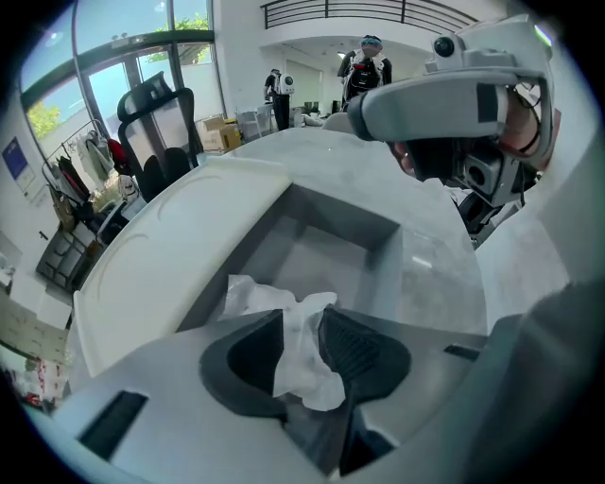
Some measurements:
Q1. Guess how far pixel <203, 267> is from the lens.
[1] 134 mm [2] 92 mm
A1. 2

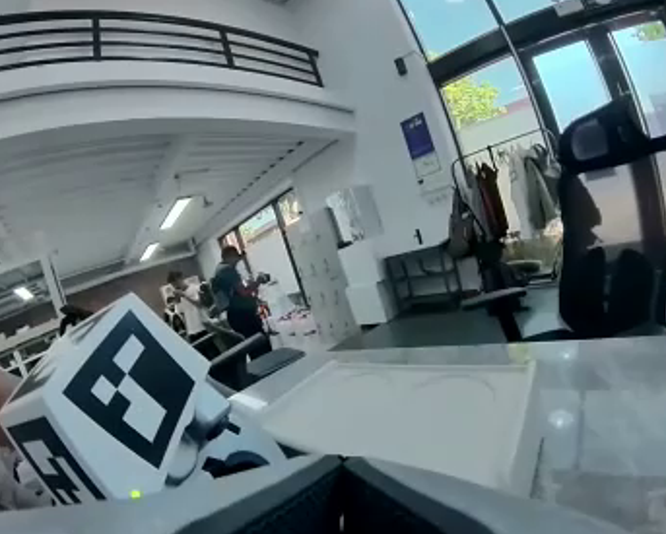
Q2. Guess how far pixel <272, 94> is from the lens.
[1] 11251 mm [2] 2780 mm [3] 5592 mm [4] 22636 mm
A2. 2

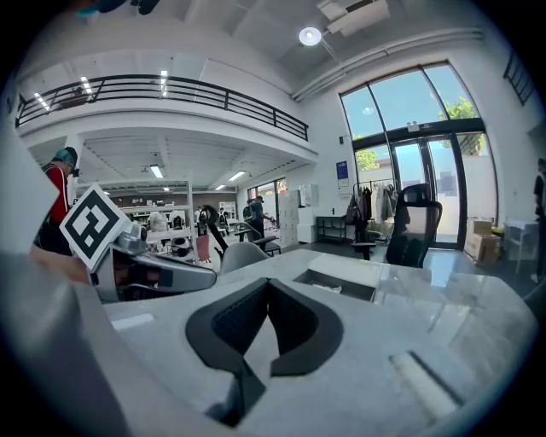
Q3. Guess how far pixel <229, 106> is from the lens.
[1] 2216 mm [2] 5845 mm [3] 9495 mm [4] 3599 mm
A3. 1

